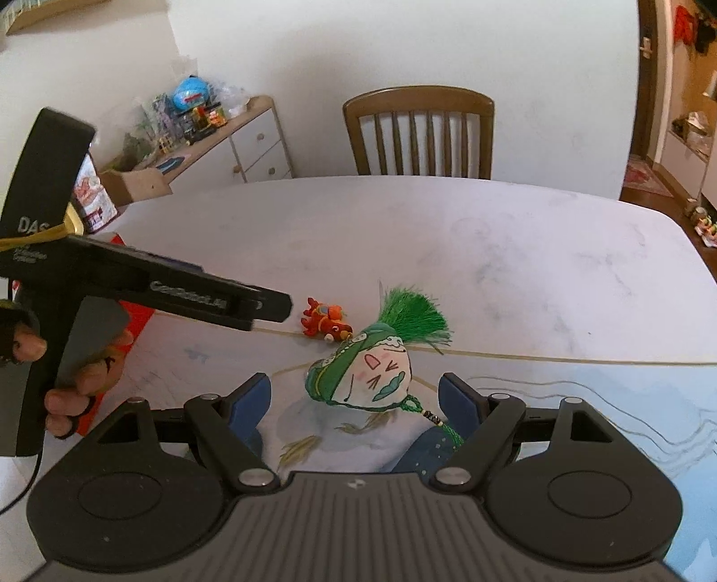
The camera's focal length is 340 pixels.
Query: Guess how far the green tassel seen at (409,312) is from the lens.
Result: 0.290 m.
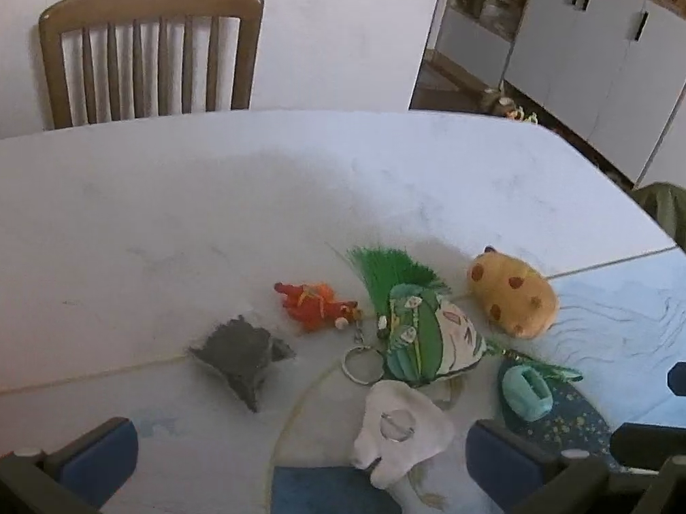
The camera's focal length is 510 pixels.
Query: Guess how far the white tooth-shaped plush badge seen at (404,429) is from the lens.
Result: 0.259 m.
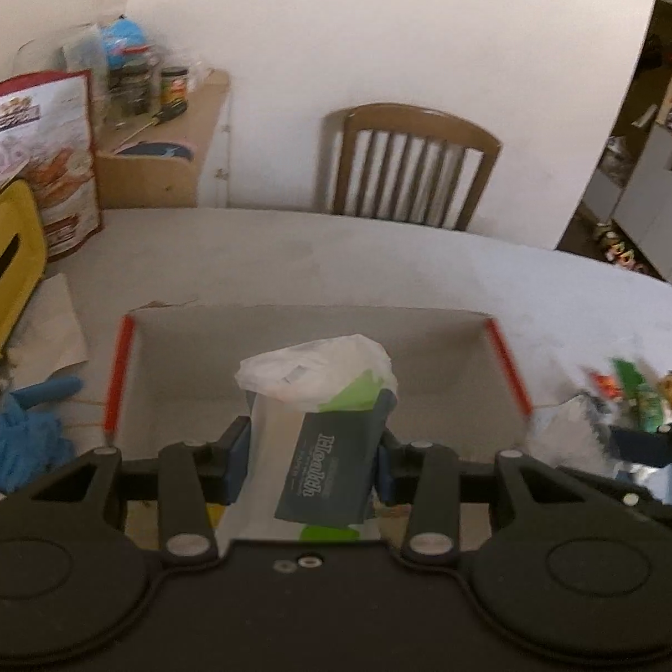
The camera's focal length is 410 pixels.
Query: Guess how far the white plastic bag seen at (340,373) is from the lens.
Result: 0.159 m.
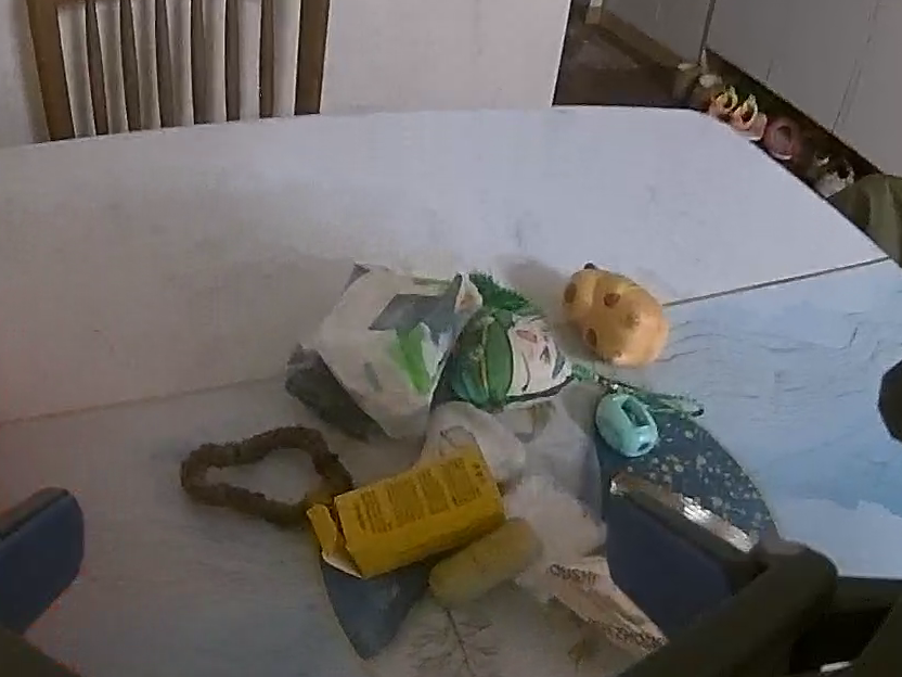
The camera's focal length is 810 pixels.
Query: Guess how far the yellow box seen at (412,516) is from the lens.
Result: 0.336 m.
